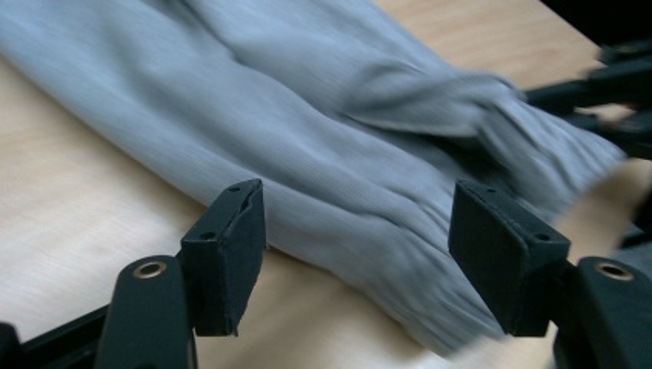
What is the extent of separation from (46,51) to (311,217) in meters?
0.13

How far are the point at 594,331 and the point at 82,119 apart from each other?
16.8 cm

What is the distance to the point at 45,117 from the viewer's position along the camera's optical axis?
13.1cm

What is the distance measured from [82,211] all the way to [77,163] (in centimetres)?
2.2

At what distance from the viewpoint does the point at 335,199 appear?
0.13 m

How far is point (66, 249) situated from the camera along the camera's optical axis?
0.12 m

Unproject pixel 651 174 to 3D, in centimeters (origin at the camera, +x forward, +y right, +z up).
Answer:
(26.6, 26.2, 0.8)

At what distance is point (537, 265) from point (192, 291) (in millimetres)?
69

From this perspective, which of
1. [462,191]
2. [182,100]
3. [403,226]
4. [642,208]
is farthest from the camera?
[642,208]

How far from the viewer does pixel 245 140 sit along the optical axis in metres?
0.13

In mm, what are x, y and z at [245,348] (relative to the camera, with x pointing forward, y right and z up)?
(114, -27, -57)

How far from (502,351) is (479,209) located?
0.10m

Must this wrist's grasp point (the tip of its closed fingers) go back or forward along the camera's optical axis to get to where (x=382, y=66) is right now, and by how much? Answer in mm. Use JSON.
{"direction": "forward", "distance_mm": 52}

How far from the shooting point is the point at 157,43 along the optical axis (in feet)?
0.52

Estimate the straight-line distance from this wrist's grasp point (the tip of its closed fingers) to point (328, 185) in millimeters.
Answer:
18

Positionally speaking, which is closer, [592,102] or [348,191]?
[348,191]

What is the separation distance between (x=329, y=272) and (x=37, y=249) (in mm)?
102

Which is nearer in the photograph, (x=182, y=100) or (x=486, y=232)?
(x=486, y=232)

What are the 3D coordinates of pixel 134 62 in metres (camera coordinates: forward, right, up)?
(0.151, -0.087, 0.056)

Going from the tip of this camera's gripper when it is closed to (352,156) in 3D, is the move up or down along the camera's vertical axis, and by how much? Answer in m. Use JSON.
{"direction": "up", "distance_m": 0.019}

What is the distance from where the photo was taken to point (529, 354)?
0.475ft

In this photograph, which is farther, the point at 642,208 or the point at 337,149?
the point at 642,208

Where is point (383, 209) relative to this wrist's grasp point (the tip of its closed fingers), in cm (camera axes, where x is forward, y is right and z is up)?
(1.0, 1.1, -0.3)

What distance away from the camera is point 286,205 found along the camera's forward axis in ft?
0.39

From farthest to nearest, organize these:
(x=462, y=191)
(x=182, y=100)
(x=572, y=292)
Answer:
1. (x=182, y=100)
2. (x=462, y=191)
3. (x=572, y=292)

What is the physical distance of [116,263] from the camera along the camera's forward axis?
117 millimetres

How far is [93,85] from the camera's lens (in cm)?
14.0
